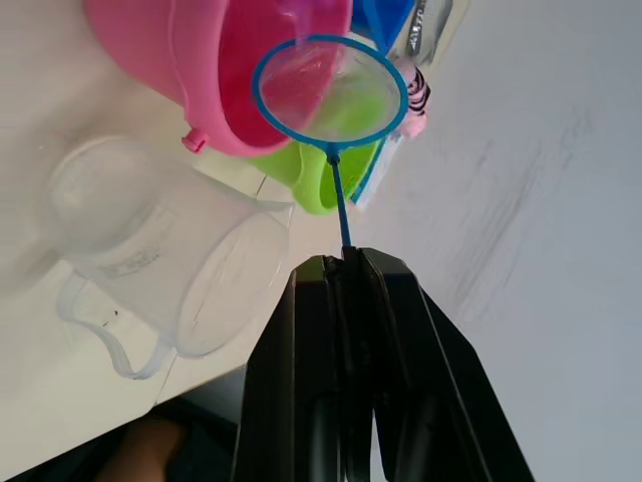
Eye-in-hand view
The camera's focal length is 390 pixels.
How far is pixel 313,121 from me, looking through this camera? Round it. Roughly 17 centimeters from the viewpoint.
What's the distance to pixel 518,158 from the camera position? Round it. I'd estimate 75 centimeters.
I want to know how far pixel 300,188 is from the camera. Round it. I'd say 29 centimeters.
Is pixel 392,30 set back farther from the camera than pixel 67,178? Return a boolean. true
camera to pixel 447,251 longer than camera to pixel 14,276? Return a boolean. true
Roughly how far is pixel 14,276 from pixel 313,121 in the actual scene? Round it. Around 20 centimeters, point to point.
